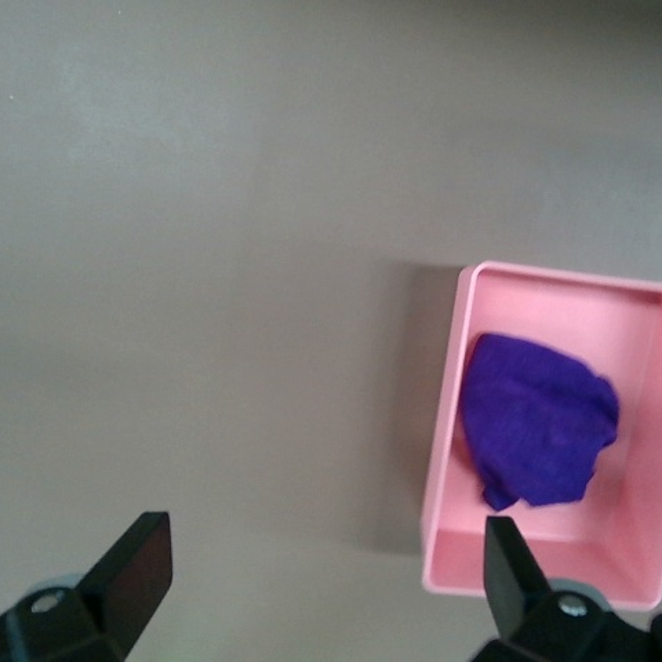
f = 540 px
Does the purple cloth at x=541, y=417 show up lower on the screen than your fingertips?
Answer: no
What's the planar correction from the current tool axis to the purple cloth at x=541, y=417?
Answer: right by 19.7cm / down by 7.5cm
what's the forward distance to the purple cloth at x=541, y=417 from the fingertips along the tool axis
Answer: 39.1cm
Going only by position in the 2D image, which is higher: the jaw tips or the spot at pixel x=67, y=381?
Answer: the spot at pixel x=67, y=381
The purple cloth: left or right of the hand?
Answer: right
